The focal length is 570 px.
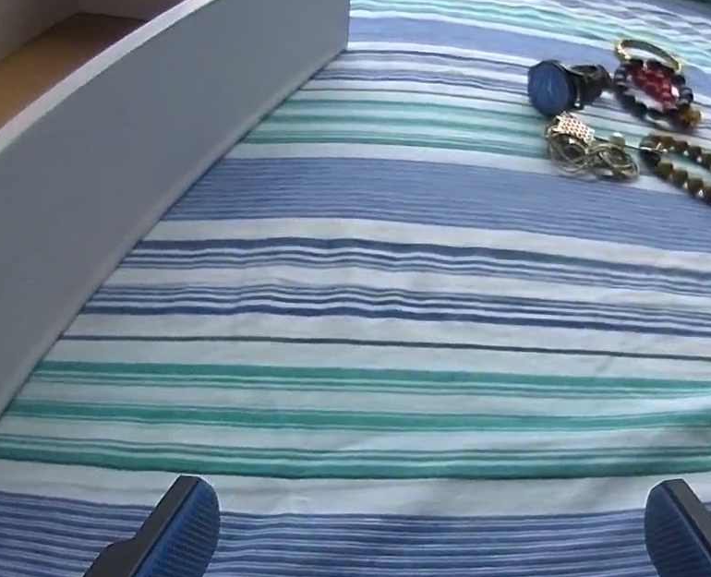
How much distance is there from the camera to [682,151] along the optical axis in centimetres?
35.0

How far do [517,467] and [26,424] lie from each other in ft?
0.690

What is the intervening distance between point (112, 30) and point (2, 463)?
390 mm

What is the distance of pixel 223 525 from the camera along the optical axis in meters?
0.194

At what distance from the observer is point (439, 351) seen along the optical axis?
24.4cm

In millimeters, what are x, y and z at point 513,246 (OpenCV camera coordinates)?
(81, -22, 285)

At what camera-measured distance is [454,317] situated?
25.6cm

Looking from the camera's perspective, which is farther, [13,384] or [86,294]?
[86,294]

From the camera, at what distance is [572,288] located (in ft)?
0.880

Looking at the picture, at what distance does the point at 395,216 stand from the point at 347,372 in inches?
3.80

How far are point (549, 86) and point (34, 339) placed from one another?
339 mm

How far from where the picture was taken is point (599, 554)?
185mm

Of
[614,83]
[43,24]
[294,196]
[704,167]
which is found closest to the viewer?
[294,196]

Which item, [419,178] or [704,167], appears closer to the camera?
[419,178]

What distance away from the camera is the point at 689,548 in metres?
0.081

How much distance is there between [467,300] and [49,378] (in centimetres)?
19.8

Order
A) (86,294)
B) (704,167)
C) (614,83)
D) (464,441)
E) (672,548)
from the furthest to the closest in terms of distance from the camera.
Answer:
(614,83) > (704,167) > (86,294) > (464,441) > (672,548)

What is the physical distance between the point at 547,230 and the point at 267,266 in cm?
14.8

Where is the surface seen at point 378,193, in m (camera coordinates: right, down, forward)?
(0.012, -0.052, 0.308)

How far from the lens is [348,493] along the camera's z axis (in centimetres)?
20.3

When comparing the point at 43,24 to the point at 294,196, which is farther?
the point at 43,24

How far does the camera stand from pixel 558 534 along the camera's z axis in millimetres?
192

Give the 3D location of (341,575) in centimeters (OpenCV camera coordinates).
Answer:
(-0.7, 10.0, 18.3)
